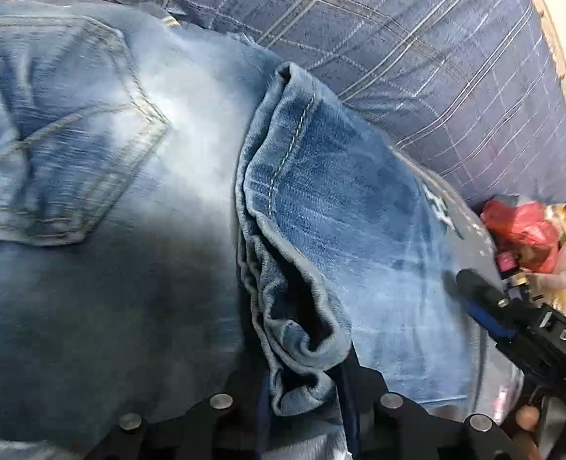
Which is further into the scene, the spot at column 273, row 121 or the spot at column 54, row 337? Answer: spot at column 273, row 121
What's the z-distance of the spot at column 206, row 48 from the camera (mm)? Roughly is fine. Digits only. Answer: 144
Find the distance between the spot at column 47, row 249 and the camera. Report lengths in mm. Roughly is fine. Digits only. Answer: 80
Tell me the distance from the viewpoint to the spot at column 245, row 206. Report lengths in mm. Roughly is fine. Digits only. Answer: 140
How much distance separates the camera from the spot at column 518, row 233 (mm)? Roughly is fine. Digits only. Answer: 546
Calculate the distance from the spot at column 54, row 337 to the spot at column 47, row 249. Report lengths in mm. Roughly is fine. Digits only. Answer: 30
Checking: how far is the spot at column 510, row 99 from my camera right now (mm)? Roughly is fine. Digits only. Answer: 430
